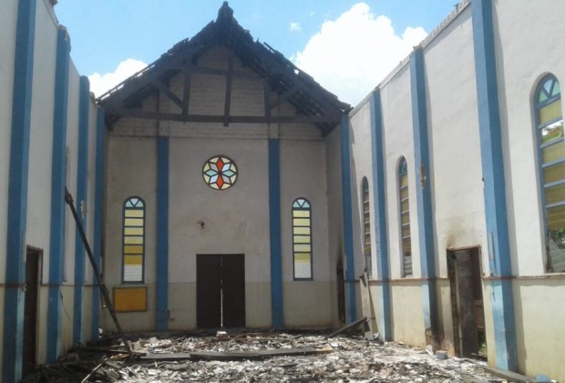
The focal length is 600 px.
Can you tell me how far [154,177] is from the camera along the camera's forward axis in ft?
60.2

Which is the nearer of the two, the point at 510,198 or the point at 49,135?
the point at 510,198

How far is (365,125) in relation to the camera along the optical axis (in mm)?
15688

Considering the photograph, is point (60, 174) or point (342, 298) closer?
point (60, 174)

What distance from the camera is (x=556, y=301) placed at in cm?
827

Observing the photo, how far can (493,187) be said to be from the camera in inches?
374

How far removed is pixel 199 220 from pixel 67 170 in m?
5.81

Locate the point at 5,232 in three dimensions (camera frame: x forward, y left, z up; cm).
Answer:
(910, 420, -61)

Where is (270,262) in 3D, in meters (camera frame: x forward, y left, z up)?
(18.58, 0.38, -2.18)

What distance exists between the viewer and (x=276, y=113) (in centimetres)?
1958

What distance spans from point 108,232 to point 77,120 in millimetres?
4592

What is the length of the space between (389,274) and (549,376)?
5874 millimetres

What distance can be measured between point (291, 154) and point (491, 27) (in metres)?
10.0

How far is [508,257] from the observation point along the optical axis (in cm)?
936

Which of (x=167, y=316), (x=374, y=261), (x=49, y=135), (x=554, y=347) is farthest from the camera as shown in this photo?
(x=167, y=316)

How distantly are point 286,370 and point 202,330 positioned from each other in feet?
23.9

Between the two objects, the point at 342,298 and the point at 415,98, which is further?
the point at 342,298

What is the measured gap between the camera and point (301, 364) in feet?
36.6

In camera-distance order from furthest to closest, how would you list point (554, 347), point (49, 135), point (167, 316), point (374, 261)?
point (167, 316) > point (374, 261) > point (49, 135) > point (554, 347)

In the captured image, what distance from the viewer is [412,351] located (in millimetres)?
12234

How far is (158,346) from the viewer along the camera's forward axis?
13.6 metres

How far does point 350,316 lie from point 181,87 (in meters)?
8.84

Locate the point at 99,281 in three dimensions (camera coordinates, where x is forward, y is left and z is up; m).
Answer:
(12.20, 3.70, -1.82)
